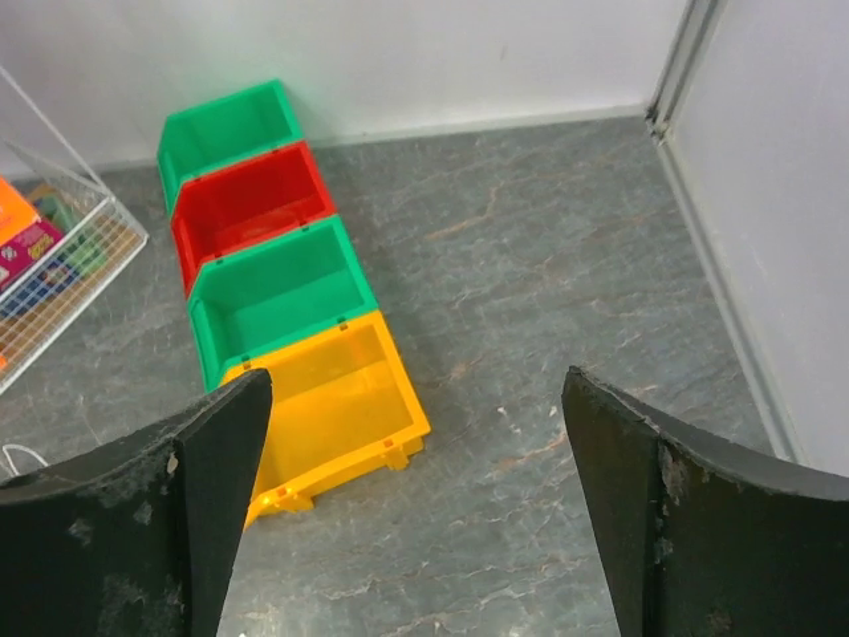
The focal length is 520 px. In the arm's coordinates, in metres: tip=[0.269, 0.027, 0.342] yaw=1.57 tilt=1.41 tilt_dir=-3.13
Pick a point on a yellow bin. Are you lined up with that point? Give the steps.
Yellow bin: at (349, 418)
Going straight down, the gripper lands at: (456, 538)
Gap right in the picture ≈ -0.096 m
Gap up in the picture ≈ 0.107 m
Picture right, in the arm's axes = (cos(yaw), sin(yaw)) = (cos(1.57), sin(1.57)) = (0.001, 1.000)
Picture up, in the arm's axes = (-sin(yaw), cos(yaw)) = (-1.000, 0.001)
Move = gap right * picture right + gap up * picture up = -0.096 * (0.001, 1.000) + 0.107 * (-1.000, 0.001) = (-0.107, -0.096) m
Goal = tip + move = (0.269, 0.027) + (-0.107, -0.096) = (0.162, -0.069) m
Length of the move = sqrt((-0.107)^2 + (-0.096)^2) = 0.144 m
Lined up (within 0.02 m)? 0.144 >= 0.02, so no
